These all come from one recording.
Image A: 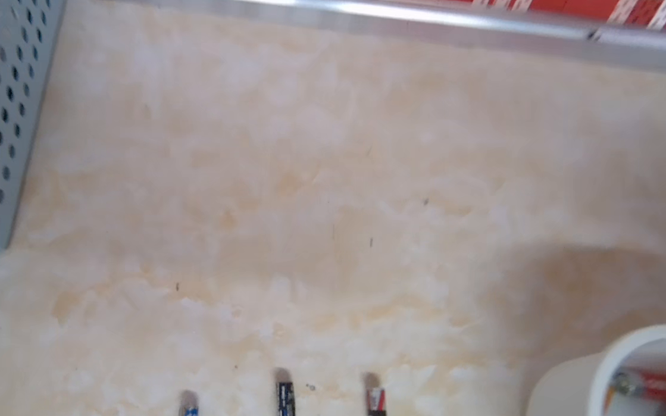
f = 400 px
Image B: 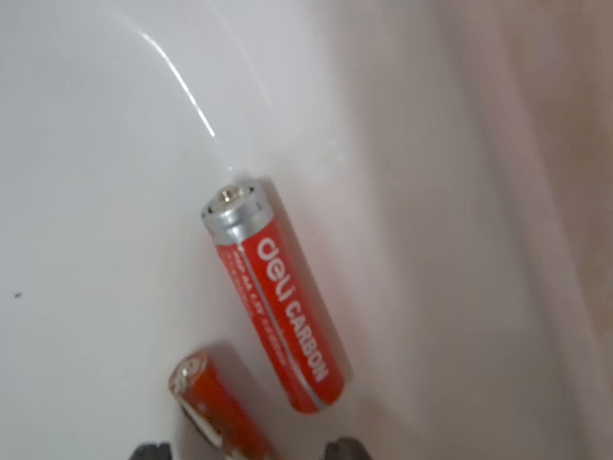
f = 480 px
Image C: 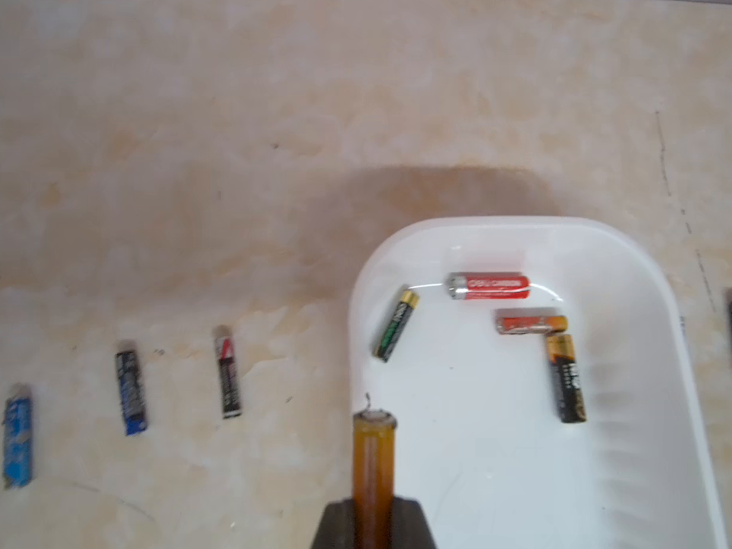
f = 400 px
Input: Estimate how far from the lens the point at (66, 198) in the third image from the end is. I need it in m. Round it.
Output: 0.25
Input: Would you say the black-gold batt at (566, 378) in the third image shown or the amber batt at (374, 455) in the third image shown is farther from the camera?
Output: black-gold batt
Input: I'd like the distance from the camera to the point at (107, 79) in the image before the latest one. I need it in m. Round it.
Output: 0.09
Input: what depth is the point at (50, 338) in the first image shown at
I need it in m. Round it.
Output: 0.21
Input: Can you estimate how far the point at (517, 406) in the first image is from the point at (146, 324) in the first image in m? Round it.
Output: 0.23
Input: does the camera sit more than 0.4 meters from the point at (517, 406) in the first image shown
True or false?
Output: false
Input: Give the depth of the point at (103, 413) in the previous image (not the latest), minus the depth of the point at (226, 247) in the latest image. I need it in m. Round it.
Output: -0.15
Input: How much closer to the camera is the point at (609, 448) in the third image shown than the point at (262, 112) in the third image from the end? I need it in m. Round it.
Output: 0.07
